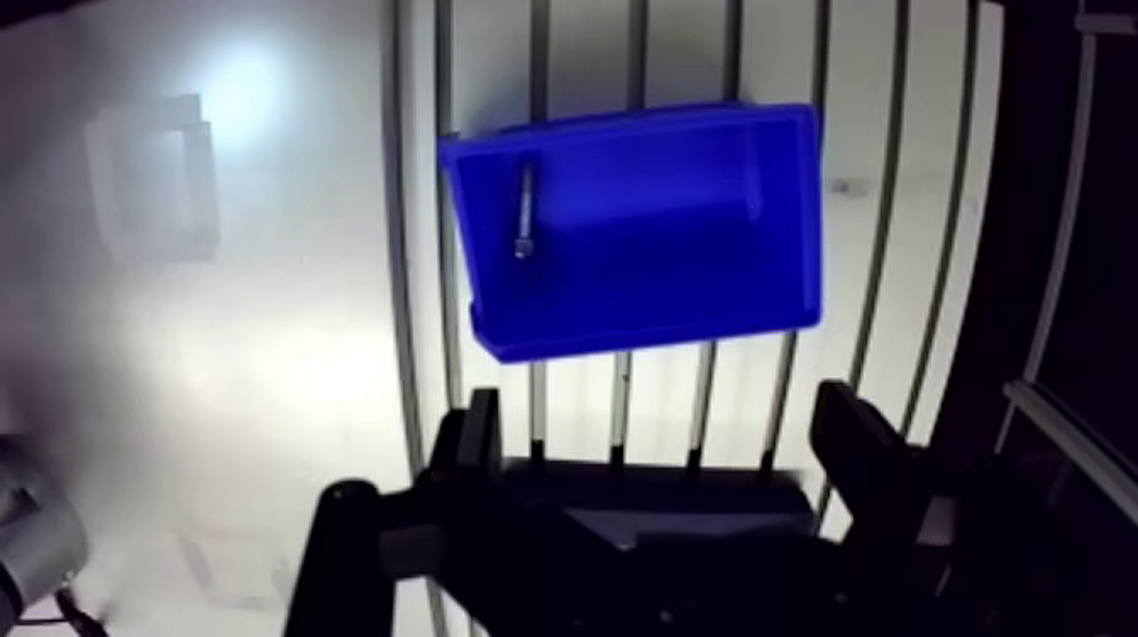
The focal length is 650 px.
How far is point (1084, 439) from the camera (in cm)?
113.0
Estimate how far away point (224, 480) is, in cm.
41.0
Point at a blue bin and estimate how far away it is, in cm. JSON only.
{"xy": [678, 322], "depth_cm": 29.7}
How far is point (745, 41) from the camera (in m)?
0.303
